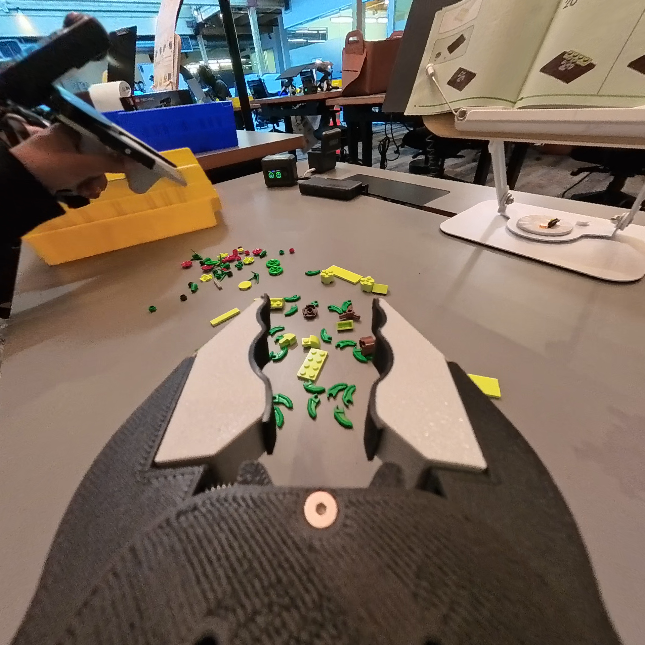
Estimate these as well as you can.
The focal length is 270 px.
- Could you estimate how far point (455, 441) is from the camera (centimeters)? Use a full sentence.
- Seen from the camera, point (455, 441) lies at a depth of 6.6 cm.
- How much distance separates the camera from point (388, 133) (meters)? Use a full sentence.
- The estimated depth of point (388, 133) from the camera is 4.297 m.
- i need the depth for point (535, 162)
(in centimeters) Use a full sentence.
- The range from the camera to point (535, 162) is 291.7 cm.
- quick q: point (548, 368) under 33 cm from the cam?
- Yep
